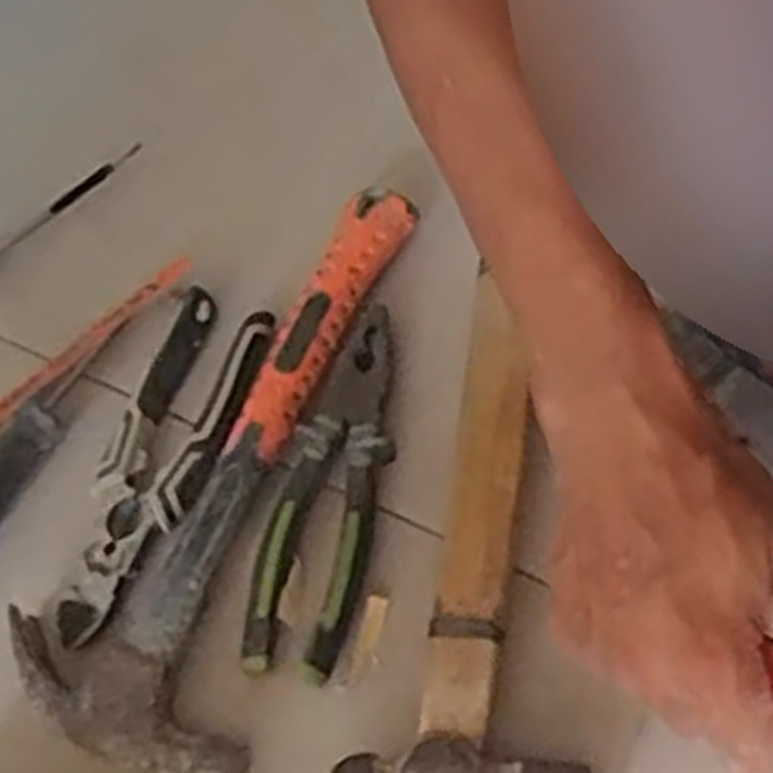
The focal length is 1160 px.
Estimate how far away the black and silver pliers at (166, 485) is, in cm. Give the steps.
Opposite edges: (248, 315), (80, 647)
True size parallel to the image plane ~ 18.5 cm
Size in pixels = sqrt((248 - 80)**2 + (647 - 315)**2) = 372 px
Distance from the camera = focal length * true size / size in pixels = 1160 * 18.5 / 372 = 57.7 cm
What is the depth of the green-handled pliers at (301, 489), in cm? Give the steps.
Opposite edges: (386, 310), (308, 666)
True size parallel to the image plane ~ 17.9 cm
Size in pixels = sqrt((386 - 308)**2 + (666 - 310)**2) = 364 px
Distance from the camera = focal length * true size / size in pixels = 1160 * 17.9 / 364 = 57.0 cm
